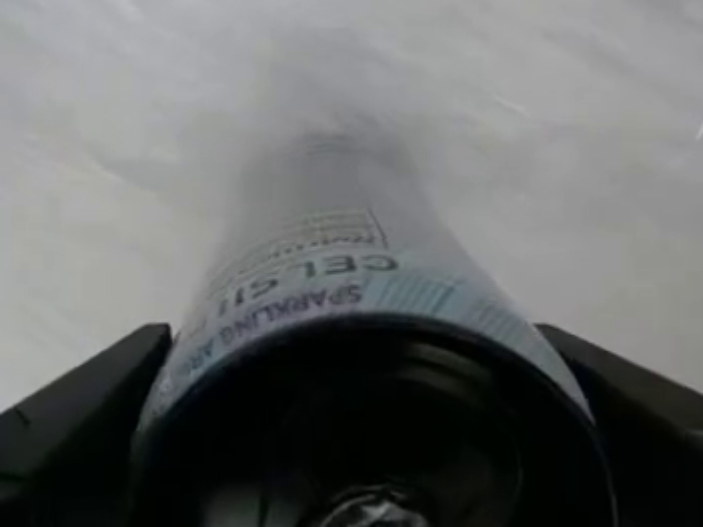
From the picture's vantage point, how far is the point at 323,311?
72 millimetres

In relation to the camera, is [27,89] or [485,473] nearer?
[485,473]

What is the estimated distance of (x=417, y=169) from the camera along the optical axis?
0.700ft

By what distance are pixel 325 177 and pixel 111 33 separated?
3.19 inches

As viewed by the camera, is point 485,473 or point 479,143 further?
point 479,143

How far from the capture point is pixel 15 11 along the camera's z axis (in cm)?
19.2

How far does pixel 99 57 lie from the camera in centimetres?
19.7

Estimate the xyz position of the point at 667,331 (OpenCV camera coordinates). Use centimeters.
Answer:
(10.8, 2.3, 23.5)

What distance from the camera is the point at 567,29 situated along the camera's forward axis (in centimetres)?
20.3

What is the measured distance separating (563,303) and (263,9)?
0.14 meters

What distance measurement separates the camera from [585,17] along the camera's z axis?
202 millimetres

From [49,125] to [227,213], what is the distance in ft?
0.21

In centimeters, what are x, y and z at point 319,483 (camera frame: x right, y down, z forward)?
(-0.4, 2.5, 7.5)

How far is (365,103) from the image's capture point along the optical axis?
0.21 meters

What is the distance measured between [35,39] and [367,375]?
7.02 inches

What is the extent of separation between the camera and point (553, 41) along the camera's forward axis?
203mm

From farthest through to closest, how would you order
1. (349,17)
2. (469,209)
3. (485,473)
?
(469,209), (349,17), (485,473)
